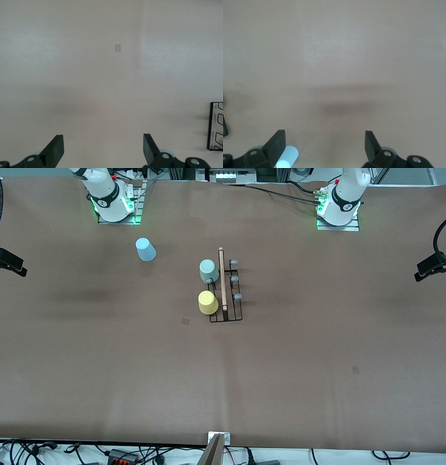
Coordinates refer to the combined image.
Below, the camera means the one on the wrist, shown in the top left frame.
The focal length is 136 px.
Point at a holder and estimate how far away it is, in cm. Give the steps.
Location: (216, 126)
Opposite edges: (215, 101), (215, 150)
Size in pixels = 150 - 101 = 49 px
Actual size ~ 22.6 cm
Depth = focal length * actual size / size in pixels = 136 * 22.6 / 49 = 62.7 cm
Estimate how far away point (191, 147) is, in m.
0.621
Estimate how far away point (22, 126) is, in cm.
60.0
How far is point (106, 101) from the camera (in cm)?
59.2
